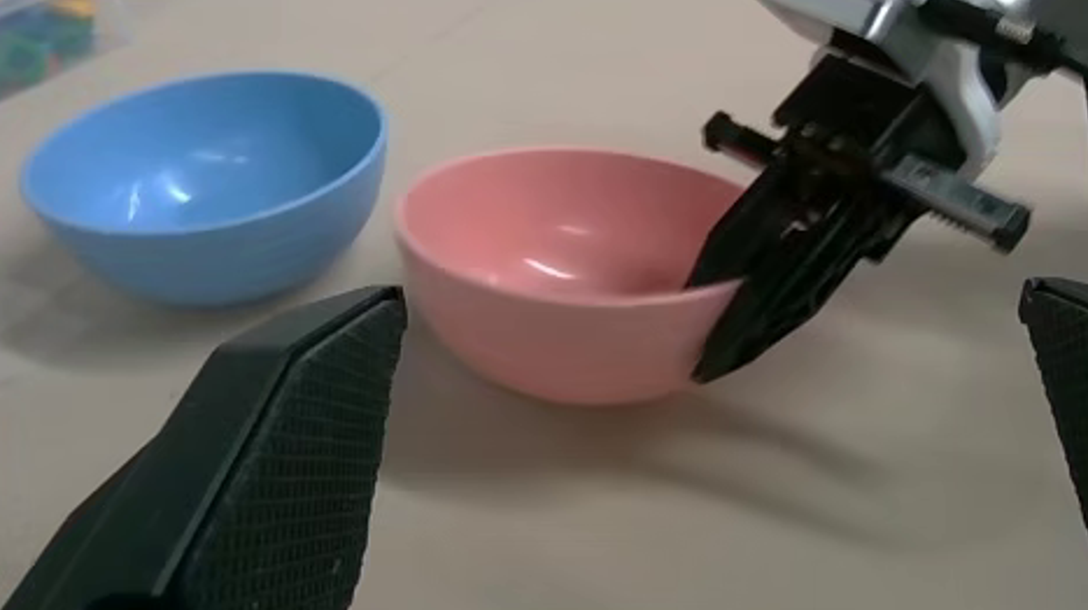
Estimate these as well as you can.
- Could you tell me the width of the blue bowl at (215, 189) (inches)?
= 5.4
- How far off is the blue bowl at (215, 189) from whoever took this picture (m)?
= 0.417
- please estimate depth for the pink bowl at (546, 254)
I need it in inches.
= 14.4
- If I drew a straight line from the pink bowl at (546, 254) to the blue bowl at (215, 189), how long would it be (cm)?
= 16.6
